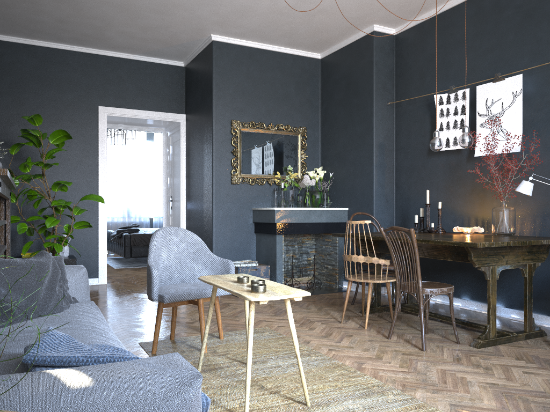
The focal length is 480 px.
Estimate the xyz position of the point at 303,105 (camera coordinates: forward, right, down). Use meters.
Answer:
(6.17, 0.37, -1.40)

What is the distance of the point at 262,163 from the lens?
19.3 feet

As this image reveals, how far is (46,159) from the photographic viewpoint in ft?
15.9

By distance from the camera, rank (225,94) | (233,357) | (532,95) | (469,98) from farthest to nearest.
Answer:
(225,94) → (469,98) → (532,95) → (233,357)

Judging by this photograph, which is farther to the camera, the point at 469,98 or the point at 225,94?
the point at 225,94

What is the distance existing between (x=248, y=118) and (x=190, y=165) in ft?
3.68

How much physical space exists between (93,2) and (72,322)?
376 centimetres

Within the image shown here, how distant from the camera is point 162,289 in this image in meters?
3.09

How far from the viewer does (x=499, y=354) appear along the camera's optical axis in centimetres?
305

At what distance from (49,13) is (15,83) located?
1152 millimetres

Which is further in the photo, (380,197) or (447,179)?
(380,197)

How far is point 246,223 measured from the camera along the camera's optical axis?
5.80 metres

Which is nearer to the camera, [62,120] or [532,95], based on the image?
[532,95]

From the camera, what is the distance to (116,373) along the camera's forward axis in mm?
927

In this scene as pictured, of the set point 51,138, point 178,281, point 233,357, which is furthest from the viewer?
point 51,138

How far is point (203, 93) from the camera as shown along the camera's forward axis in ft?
19.4

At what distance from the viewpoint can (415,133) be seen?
5.16 meters

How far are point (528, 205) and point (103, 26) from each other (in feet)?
15.4

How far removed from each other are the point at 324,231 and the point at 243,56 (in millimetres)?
2335

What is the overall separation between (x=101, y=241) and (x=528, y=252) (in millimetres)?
4831

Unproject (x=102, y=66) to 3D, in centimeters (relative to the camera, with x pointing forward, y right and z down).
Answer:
(612, -221, -190)

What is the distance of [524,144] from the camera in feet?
13.2

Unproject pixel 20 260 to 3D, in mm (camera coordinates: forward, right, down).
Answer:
(2201, -1178, 219)
